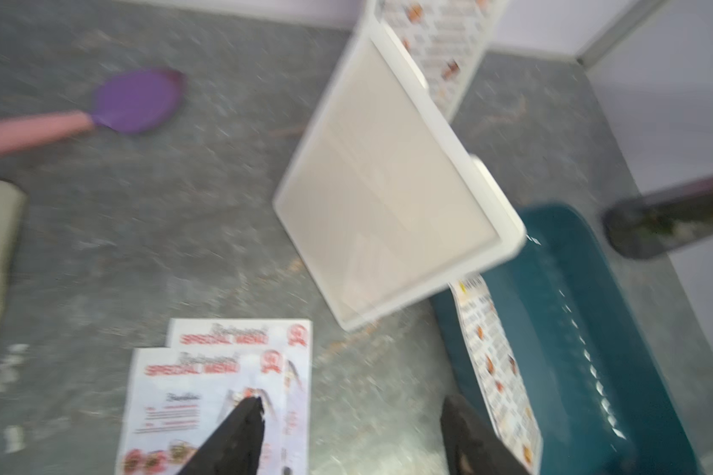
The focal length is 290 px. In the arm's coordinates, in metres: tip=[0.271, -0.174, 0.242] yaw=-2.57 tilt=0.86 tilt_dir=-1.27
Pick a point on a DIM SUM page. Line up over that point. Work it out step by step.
DIM SUM page: at (186, 388)
Going straight down, the gripper lands at: (283, 378)
Error right in the image ≈ -0.092 m
Error up in the image ≈ -0.008 m
Image right, in the arm's axes = (cos(yaw), sin(yaw)) = (cos(-2.57), sin(-2.57)) = (-0.841, -0.541)
Image up, in the arm's axes = (-sin(yaw), cos(yaw)) = (0.541, -0.841)
Move = error right × image right + error up × image up = -0.092 × (-0.841, -0.541) + (-0.008) × (0.541, -0.841) = (0.073, 0.057) m
Target = tip + move = (0.271, -0.174) + (0.073, 0.057) = (0.344, -0.117) m
Distance to move = √(0.073² + 0.057²) = 0.093 m
Lined up already (within 0.02 m)? 0.093 ≥ 0.02, so no
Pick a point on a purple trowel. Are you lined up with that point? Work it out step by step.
Purple trowel: at (137, 98)
Going straight down, the gripper lands at: (283, 378)
Error right in the image ≈ -0.190 m
Error up in the image ≈ 0.289 m
Image right, in the arm's axes = (cos(yaw), sin(yaw)) = (cos(-2.57), sin(-2.57)) = (-0.841, -0.541)
Image up, in the arm's axes = (-sin(yaw), cos(yaw)) = (0.541, -0.841)
Move = error right × image right + error up × image up = -0.190 × (-0.841, -0.541) + 0.289 × (0.541, -0.841) = (0.316, -0.140) m
Target = tip + move = (0.271, -0.174) + (0.316, -0.140) = (0.587, -0.314) m
Distance to move = √(0.316² + (-0.140)²) = 0.346 m
Lined up (within 0.02 m)? 0.346 ≥ 0.02, so no
